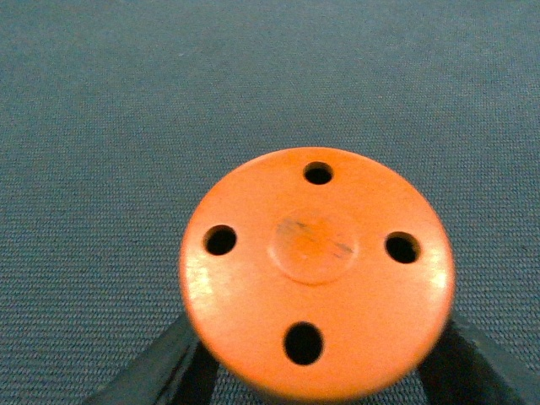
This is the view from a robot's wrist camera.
Question: Can you estimate how far the surface at column 309, row 288 is from the surface at column 116, row 127? Roughly is fine.
Answer: 18 cm

Question: Measured from the camera, is the surface at column 125, row 263 farther than the surface at column 116, row 127?
Answer: no

Question: Which is nearer to us in this shot, the surface at column 83, row 28 or the surface at column 197, row 110?
Answer: the surface at column 197, row 110

Question: Camera-to-surface at column 309, row 288 range? Roughly is fine.
Answer: 6 cm

Question: Which one is less deep in the scene, the surface at column 42, row 359 or the surface at column 310, row 356?
Answer: the surface at column 310, row 356

Question: Distance of the surface at column 42, row 359 relative to the surface at column 310, row 356? Roughly is fine.
Answer: 11 cm

